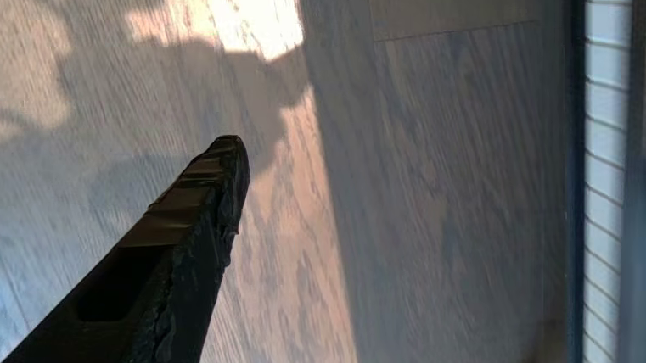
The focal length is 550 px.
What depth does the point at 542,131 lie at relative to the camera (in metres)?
0.413

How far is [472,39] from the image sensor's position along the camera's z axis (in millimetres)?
381

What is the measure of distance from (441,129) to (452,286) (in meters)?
0.136

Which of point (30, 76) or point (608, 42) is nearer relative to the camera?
point (608, 42)

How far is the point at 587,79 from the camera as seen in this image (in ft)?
0.914

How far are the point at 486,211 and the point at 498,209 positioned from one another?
0.011 meters

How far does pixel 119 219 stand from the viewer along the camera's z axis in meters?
0.381

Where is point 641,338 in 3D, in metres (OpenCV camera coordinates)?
(0.168, 0.084, 0.265)

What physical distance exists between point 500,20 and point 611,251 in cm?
18.6

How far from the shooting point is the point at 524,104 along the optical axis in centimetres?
40.4

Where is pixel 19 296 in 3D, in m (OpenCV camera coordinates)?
(-0.195, 0.075, 0.386)

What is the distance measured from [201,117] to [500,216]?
0.241 m

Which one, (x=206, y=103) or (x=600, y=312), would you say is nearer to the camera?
(x=600, y=312)

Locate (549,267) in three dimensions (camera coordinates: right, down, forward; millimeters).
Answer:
(200, 76, 456)

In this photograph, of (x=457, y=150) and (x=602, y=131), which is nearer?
(x=602, y=131)

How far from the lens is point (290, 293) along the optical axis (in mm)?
419

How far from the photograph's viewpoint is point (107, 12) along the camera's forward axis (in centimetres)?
34.2

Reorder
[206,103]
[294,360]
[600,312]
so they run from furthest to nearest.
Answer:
[294,360]
[206,103]
[600,312]

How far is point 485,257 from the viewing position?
0.440 meters

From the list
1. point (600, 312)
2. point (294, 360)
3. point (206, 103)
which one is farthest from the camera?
point (294, 360)

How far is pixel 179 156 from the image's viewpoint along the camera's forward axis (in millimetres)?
374

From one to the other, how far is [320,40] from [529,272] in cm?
26.4

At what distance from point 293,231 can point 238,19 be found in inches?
5.91
